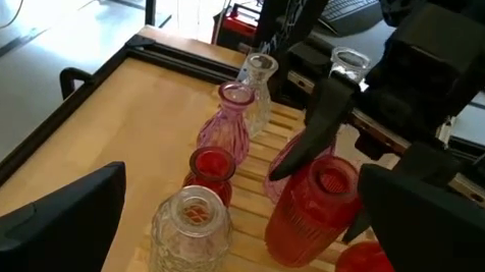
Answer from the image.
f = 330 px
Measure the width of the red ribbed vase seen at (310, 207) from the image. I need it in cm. It's about 4.9 cm across.
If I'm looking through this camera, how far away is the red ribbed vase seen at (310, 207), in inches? Around 8.9 in.
